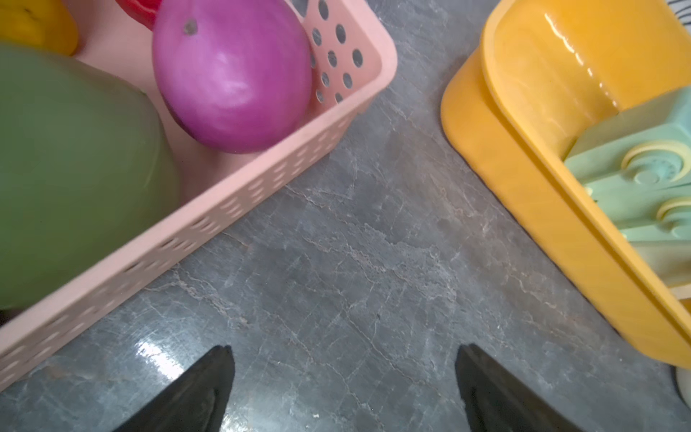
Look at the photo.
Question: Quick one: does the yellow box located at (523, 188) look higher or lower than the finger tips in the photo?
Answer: higher

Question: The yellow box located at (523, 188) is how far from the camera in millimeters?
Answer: 187

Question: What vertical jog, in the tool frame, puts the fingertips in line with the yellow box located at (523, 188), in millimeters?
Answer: 23 up

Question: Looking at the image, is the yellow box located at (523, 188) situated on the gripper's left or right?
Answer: right

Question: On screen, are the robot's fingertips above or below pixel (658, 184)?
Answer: below

